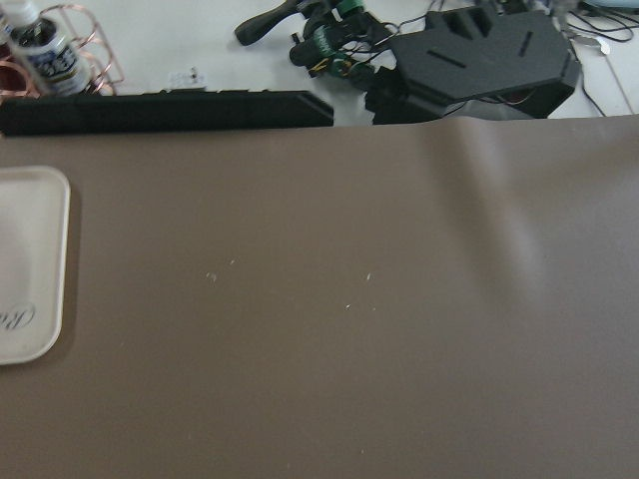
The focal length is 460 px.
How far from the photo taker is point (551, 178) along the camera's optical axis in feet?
1.891

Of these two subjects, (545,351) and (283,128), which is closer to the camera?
(545,351)

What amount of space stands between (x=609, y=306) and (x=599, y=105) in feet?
1.427

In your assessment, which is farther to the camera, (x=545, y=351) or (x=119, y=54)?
(x=119, y=54)

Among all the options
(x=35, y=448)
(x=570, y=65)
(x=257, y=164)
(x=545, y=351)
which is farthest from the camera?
(x=570, y=65)

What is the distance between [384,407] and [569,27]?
798 mm

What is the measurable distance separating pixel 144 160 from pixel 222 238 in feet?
0.485

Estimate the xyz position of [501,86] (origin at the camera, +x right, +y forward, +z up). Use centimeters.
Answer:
(24.5, 62.5, 21.0)

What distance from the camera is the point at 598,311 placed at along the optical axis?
19.54 inches

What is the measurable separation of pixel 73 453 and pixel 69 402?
0.047 meters

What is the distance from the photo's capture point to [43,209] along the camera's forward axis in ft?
1.743

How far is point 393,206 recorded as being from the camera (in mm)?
552

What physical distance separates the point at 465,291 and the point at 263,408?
24.4 centimetres

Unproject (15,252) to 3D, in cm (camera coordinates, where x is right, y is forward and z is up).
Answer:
(-33.4, 50.7, -1.2)

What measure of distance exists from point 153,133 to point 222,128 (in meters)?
0.086

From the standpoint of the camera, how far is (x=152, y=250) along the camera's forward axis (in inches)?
20.33

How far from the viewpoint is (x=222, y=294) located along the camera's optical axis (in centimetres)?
49.4

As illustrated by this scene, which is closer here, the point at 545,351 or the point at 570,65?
the point at 545,351

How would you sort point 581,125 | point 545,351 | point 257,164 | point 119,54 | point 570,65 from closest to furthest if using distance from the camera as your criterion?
point 545,351
point 257,164
point 581,125
point 570,65
point 119,54

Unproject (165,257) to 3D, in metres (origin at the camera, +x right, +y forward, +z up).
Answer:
(-0.171, 0.513, -0.017)

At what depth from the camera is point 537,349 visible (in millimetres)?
475

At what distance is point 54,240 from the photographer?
1.695 feet

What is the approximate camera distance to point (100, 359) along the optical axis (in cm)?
46.0
